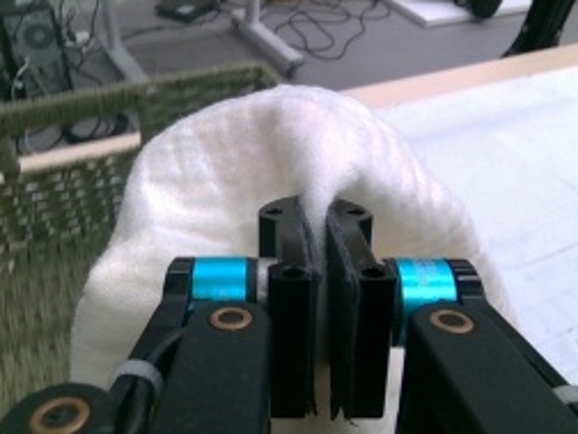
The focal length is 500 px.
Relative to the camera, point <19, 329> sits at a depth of 0.307 metres.
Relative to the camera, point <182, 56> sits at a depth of 1.940 metres.
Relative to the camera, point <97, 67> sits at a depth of 1.792 metres.
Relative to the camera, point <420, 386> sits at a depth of 0.069 metres.
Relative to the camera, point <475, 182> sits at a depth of 0.464 metres.
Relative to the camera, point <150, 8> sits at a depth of 2.252 metres.
